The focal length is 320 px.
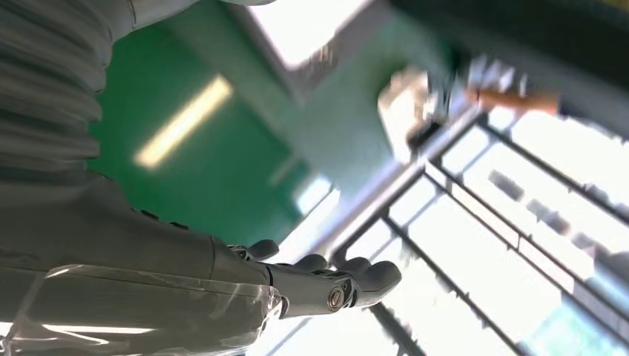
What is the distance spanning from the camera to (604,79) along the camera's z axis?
0.754 feet

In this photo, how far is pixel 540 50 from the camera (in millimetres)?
252

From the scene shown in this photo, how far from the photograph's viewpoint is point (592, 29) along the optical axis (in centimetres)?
24.2

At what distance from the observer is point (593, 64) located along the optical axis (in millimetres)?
235

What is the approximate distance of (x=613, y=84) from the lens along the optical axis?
8.94 inches
